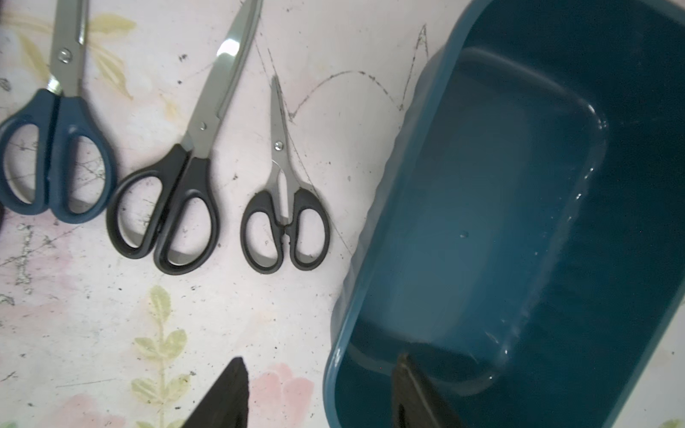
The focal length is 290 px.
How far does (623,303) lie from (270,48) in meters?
0.25

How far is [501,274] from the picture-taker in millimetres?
223

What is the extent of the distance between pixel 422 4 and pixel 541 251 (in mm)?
180

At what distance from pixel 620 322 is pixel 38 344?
36.6 cm

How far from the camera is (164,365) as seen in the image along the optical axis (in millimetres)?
197

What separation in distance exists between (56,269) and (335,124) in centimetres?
20.4

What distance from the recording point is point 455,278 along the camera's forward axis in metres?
0.22

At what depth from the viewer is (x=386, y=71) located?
187 millimetres

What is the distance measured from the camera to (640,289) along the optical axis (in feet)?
0.58

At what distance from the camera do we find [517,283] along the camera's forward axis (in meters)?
0.23

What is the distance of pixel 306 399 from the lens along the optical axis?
220 mm

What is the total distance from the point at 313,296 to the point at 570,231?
18.7 cm

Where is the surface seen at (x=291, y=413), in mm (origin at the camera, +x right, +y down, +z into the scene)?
(-40, 142, 220)

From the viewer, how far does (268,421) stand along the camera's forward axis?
0.717 ft

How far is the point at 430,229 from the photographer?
0.21 meters

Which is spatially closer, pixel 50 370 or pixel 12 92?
pixel 12 92

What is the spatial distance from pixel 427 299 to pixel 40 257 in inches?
10.40

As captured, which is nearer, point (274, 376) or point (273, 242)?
point (273, 242)

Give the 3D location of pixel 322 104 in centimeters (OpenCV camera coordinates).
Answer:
(-1.4, -6.6, 18.4)

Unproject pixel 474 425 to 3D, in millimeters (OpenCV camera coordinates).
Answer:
(89, 134, 209)
